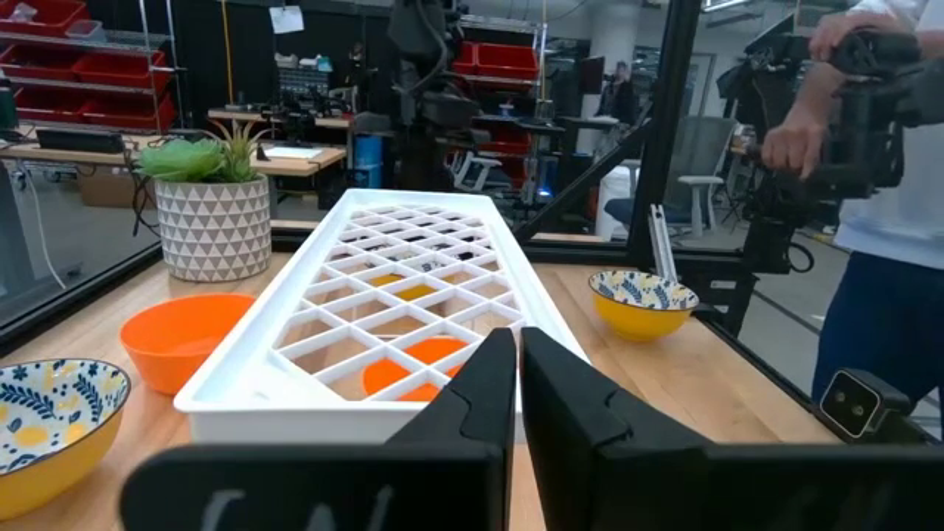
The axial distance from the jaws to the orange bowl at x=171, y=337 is 0.286 meters.
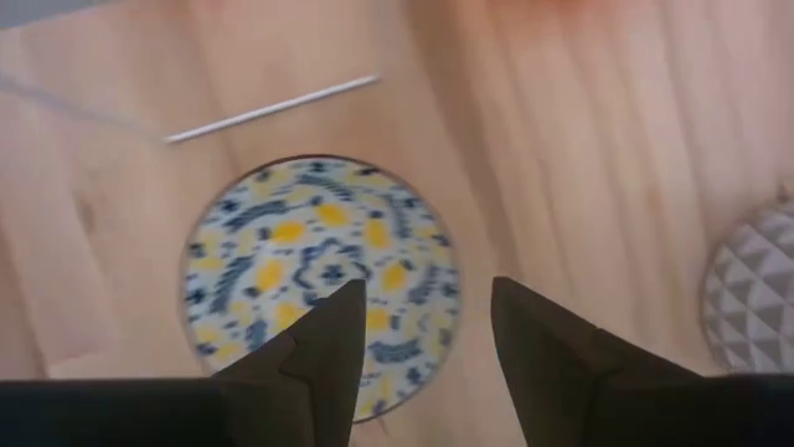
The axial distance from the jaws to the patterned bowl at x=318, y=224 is 0.105 meters.
